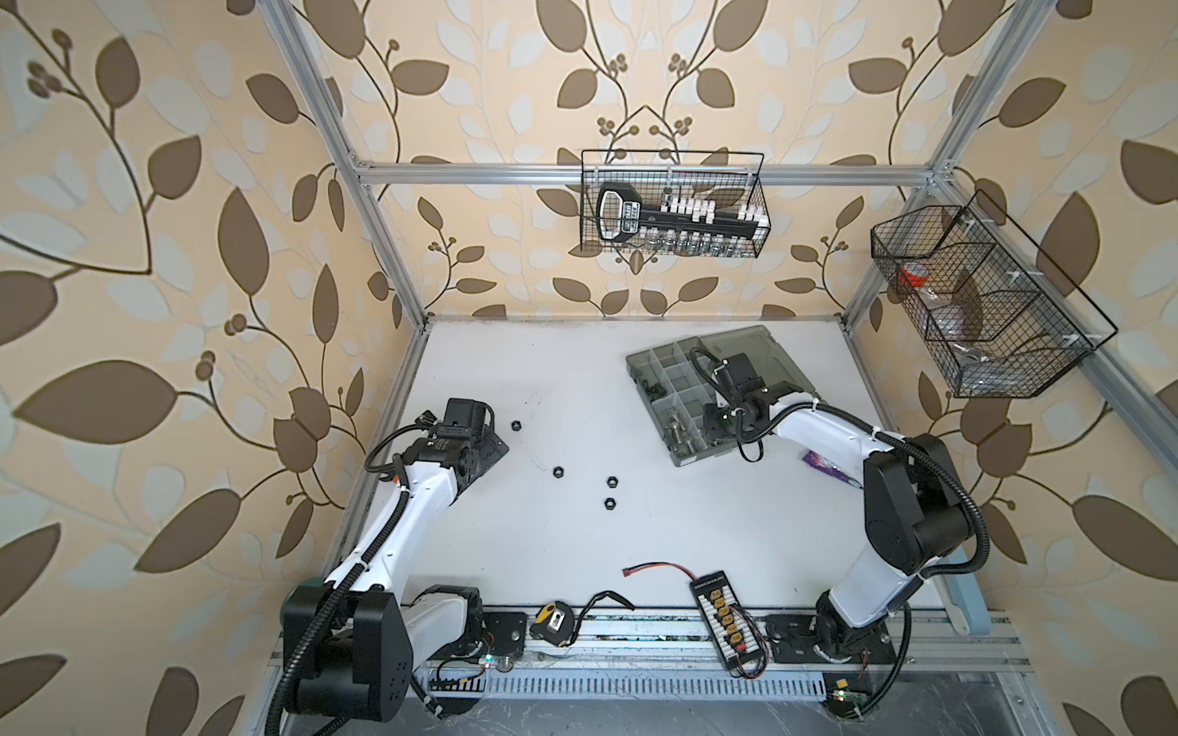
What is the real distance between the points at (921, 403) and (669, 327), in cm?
60.6
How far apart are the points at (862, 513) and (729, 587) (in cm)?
36.3
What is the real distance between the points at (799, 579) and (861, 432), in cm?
41.5
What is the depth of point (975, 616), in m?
0.735
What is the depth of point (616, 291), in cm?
119.5
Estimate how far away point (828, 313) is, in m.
1.260
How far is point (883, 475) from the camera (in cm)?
47.3
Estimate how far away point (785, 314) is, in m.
1.256
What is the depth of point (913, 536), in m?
0.468
